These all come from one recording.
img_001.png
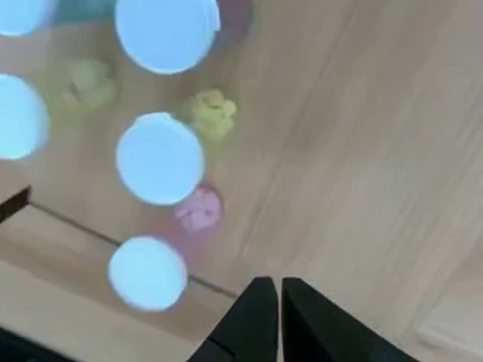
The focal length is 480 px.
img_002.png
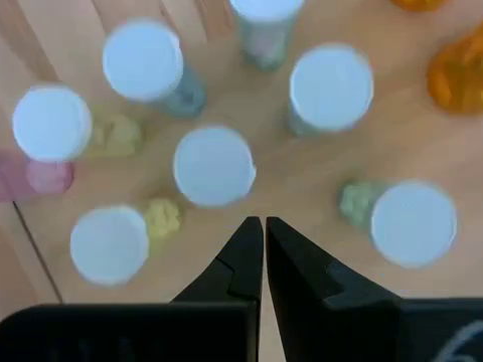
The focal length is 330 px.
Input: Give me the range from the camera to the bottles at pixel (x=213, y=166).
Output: Approx. 109 millimeters
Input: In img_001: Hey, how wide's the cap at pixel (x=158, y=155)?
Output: Approx. 27 millimeters
